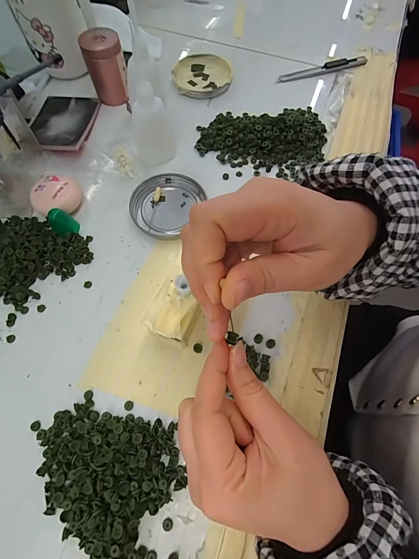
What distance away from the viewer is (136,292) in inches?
10.52

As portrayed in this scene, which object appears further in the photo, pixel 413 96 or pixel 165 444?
pixel 413 96

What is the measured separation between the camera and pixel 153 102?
0.898 ft

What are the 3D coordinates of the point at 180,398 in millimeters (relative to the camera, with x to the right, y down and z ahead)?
(-23, 97, 231)

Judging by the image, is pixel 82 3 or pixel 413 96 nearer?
pixel 82 3

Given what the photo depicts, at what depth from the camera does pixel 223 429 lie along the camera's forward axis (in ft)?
0.480

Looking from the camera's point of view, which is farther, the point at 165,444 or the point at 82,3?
the point at 82,3

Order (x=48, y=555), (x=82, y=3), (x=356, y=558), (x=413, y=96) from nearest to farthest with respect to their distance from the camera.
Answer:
1. (x=356, y=558)
2. (x=48, y=555)
3. (x=82, y=3)
4. (x=413, y=96)

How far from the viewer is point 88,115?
0.351 m

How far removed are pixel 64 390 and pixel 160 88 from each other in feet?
1.102

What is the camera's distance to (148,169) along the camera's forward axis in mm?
323

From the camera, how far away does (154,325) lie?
0.725ft

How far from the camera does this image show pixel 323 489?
0.493ft

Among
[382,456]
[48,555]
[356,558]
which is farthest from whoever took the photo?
[382,456]

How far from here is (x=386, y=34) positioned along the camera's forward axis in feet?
1.452

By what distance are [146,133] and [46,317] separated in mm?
207

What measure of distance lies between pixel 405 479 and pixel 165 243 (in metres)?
0.274

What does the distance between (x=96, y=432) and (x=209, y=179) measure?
269mm

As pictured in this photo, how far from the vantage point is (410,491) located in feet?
0.652

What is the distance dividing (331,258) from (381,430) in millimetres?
218

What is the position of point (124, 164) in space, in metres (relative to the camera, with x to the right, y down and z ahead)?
(-0.095, -0.129, 0.319)

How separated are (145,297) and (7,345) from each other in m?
0.124

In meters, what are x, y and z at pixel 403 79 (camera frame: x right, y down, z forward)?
(0.683, -0.703, 1.001)
